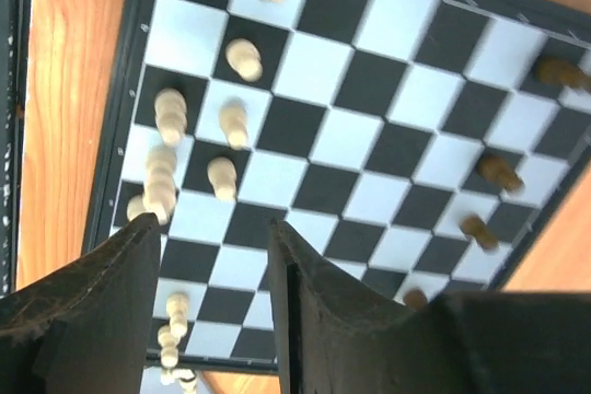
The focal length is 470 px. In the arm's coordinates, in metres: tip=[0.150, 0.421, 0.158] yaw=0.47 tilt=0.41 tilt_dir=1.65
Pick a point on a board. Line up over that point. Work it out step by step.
Board: pixel (397, 92)
Spot straight below the gripper: (185, 100)
Gap right in the picture ≈ 0.123 m
Gap up in the picture ≈ -0.004 m
Picture right, in the arm's axes = (cos(yaw), sin(yaw)) = (cos(0.47), sin(0.47)) = (0.892, 0.453)
Picture up, in the arm's axes = (-sin(yaw), cos(yaw)) = (-0.453, 0.892)
Move = gap right * picture right + gap up * picture up = 0.123 * (0.892, 0.453) + (-0.004) * (-0.453, 0.892) = (0.112, 0.052) m
New position = tip + move = (0.150, 0.421) + (0.112, 0.052) = (0.262, 0.473) m
Distance to move = sqrt(0.112^2 + 0.052^2) = 0.123 m
Already lined up (within 0.02 m)? 0.123 >= 0.02, so no
